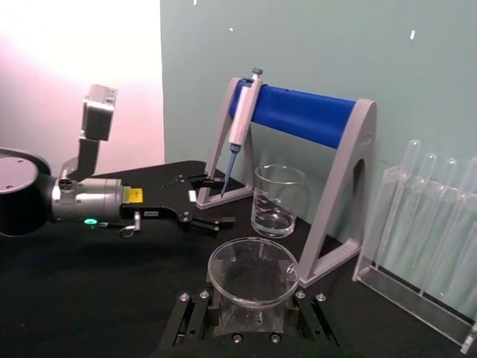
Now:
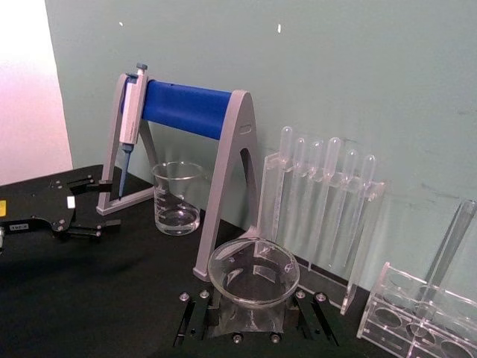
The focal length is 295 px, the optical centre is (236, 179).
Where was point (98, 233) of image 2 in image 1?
[216, 228]
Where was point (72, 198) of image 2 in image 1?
[193, 192]
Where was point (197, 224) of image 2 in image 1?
[291, 230]
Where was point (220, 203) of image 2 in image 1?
[331, 212]
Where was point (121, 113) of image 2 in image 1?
[230, 115]
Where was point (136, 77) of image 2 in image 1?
[251, 81]
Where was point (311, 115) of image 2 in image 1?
[441, 129]
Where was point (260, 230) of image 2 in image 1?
[365, 245]
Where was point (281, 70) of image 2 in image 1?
[409, 79]
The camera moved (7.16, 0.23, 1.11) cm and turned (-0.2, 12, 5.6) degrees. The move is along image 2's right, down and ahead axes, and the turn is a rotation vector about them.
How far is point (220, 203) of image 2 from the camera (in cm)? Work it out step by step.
Same point in image 1: (331, 212)
Lens distortion: small
Corrected for the turn = (331, 212) rotated by (0.2, -12, -5.6) degrees = (269, 203)
Shift in x = 269 - 220 = 49 px
Pixels from centre = 269 - 236 = 33 px
Depth = (focal length · move right - pixels from centre · move ahead) / shift = (295 · 7.16 - 33 · 1.11) / 49 = (2112.2 - 36.63) / 49 = 2075.57 / 49 = 42.4 cm
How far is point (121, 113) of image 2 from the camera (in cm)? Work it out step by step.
Same point in image 1: (230, 115)
Lens distortion: small
Corrected for the turn = (230, 115) rotated by (0.2, -12, -5.6) degrees = (161, 116)
Shift in x = 161 - 121 = 40 px
Pixels from centre = 161 - 236 = -75 px
Depth = (focal length · move right - pixels from centre · move ahead) / shift = (295 · 7.16 - (-75) · 1.11) / 40 = (2112.2 - (-83.25)) / 40 = 2195.45 / 40 = 54.9 cm
